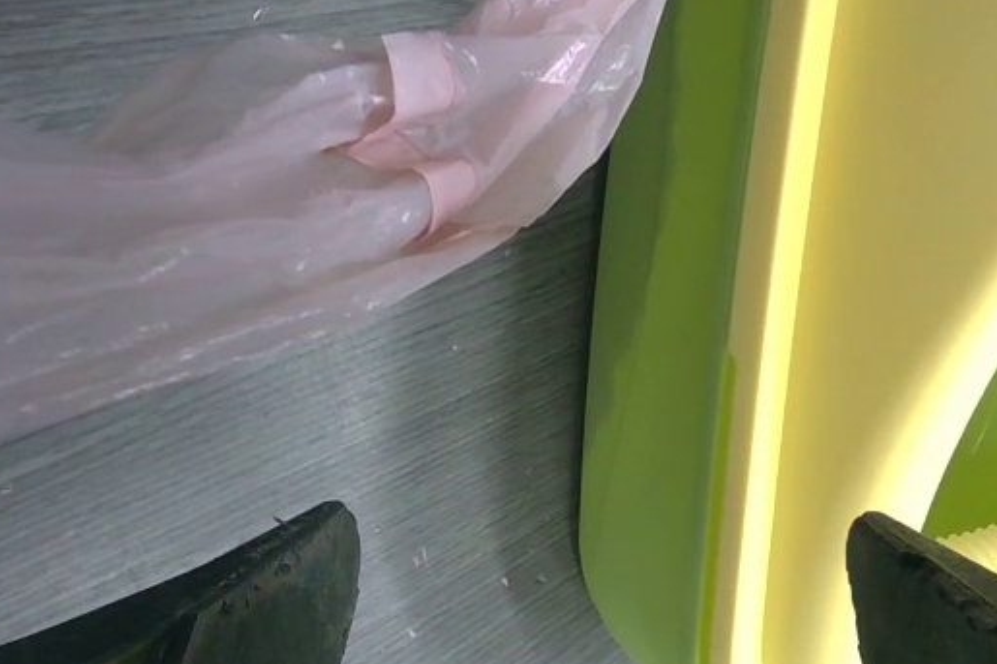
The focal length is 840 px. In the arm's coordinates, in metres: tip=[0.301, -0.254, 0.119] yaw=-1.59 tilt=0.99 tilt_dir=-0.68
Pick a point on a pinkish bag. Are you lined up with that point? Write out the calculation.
Pinkish bag: pixel (41, 273)
Where the gripper would land if it went straight down: (341, 444)
Offset right in the picture ≈ -0.088 m
Offset up in the picture ≈ 0.040 m
Picture right, in the arm's axes = (cos(yaw), sin(yaw)) = (cos(-1.59), sin(-1.59)) = (-0.019, -1.000)
Picture up, in the arm's axes = (-sin(yaw), cos(yaw)) = (1.000, -0.019)
Move = offset right × picture right + offset up × picture up = -0.088 × (-0.019, -1.000) + 0.040 × (1.000, -0.019) = (0.042, 0.087) m
Target = tip + move = (0.301, -0.254) + (0.042, 0.087) = (0.343, -0.167) m
Length of the move = √(0.042² + 0.087²) = 0.097 m
Lined up (within 0.02 m)? 0.097 ≥ 0.02, so no
